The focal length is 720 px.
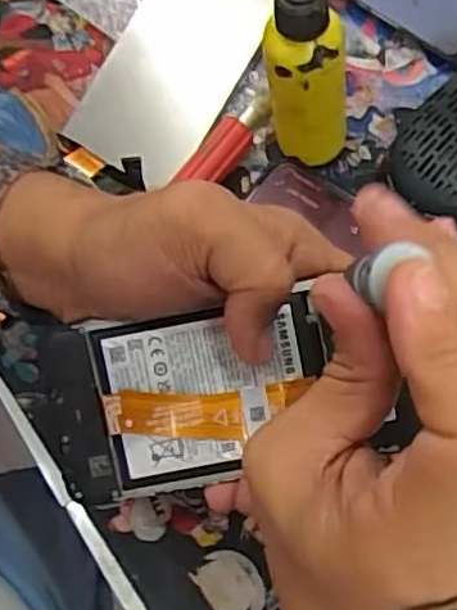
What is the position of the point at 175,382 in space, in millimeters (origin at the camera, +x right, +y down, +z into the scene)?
(-20, 31, 286)

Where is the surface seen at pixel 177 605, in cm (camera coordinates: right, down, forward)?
(-2.2, 13.4, 31.4)

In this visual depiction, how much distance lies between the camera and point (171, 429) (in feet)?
0.92

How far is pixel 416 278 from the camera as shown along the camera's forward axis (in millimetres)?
158

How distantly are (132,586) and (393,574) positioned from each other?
199 millimetres

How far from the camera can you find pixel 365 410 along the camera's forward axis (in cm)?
20.1

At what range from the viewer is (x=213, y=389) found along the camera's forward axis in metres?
0.28

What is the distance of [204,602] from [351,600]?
0.16 metres

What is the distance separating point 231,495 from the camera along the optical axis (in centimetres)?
28.6

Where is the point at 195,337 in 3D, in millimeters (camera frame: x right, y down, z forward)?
(-12, 13, 284)

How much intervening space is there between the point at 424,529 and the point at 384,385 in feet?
0.20

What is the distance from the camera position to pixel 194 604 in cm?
31.3

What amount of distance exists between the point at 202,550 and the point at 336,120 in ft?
0.69

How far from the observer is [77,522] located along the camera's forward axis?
334mm

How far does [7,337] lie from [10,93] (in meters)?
0.14

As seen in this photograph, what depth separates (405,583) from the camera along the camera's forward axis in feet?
0.50

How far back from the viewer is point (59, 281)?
0.29m

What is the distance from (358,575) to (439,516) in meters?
0.03
